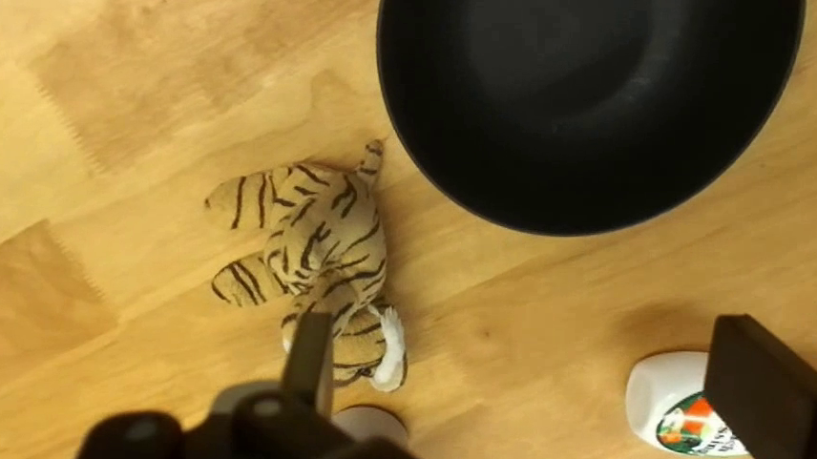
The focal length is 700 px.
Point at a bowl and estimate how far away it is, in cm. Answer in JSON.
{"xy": [585, 78], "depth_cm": 35.4}
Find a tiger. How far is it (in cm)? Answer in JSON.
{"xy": [327, 236], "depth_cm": 31.7}
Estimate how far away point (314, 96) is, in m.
0.369
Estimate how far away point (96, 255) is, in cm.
41.6
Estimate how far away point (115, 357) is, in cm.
44.7
